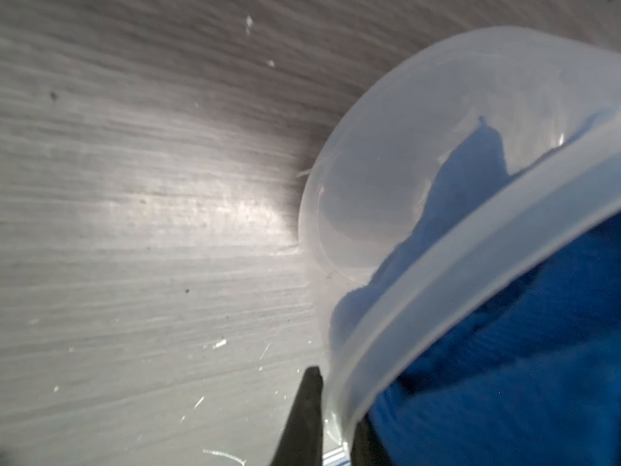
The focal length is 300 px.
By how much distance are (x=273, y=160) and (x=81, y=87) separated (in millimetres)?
60

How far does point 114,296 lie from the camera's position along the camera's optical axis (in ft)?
0.431

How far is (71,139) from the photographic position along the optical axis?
0.092 meters

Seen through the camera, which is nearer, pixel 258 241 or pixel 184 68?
pixel 184 68

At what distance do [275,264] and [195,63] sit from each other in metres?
0.092

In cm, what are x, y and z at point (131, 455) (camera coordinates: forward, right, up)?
(21.3, -11.5, -13.5)

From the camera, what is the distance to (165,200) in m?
0.114

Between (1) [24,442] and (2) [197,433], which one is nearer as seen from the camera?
(1) [24,442]

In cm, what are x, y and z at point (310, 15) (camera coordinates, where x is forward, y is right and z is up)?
(9.3, 0.0, 6.5)

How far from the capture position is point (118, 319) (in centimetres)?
13.9

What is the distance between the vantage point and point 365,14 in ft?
0.323

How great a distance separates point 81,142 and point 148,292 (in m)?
0.065

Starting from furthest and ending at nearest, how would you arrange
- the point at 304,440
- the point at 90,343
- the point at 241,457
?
1. the point at 241,457
2. the point at 90,343
3. the point at 304,440

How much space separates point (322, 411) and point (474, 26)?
0.144m

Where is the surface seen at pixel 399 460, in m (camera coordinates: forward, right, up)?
(0.062, 0.018, -0.043)

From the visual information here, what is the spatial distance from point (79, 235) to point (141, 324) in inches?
2.09

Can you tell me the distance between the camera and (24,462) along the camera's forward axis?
17.3cm

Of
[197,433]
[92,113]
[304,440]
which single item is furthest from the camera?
[197,433]

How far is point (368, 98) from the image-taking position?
0.385 ft

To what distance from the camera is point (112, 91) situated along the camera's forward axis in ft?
0.288

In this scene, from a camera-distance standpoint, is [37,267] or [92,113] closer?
[92,113]

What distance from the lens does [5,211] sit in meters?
0.097

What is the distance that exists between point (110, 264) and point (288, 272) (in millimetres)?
78
